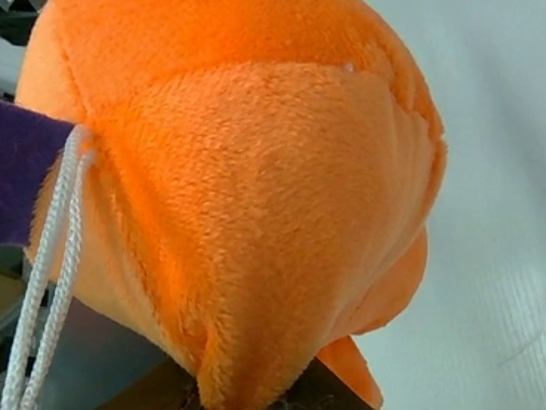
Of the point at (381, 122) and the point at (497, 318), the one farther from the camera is the point at (497, 318).
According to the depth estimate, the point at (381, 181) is 95 millimeters from the camera.
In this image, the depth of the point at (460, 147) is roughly 434 millimeters.
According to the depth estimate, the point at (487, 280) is 382 millimeters from the camera.
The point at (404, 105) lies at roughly 104 millimeters from the camera.
